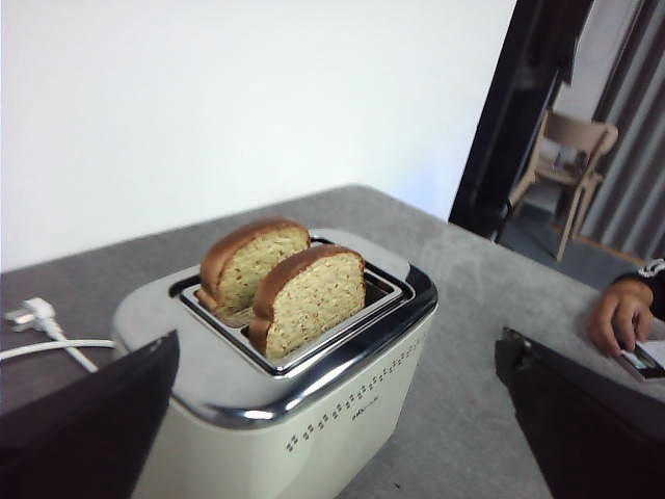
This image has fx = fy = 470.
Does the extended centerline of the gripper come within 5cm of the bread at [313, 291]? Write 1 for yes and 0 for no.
0

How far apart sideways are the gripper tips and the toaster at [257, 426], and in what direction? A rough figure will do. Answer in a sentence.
Laterally, the toaster at [257, 426] lies away from the gripper tips by 5cm to the left.

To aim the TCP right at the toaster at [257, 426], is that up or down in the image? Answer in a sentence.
In my own camera frame, to point at the toaster at [257, 426] I have to go down.

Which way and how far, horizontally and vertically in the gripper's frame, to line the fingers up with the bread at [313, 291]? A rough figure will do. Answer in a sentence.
It's 2cm to the left and 7cm down in the gripper's frame.

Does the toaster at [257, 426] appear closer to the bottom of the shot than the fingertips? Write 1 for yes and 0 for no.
1.

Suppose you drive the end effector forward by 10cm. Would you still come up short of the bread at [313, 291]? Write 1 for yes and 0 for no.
1

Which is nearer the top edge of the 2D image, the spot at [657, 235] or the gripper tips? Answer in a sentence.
The spot at [657, 235] is closer to the top edge than the gripper tips.

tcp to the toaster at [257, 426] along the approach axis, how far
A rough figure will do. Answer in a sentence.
The remaining forward travel before the fingers are even with the toaster at [257, 426] is 10cm.

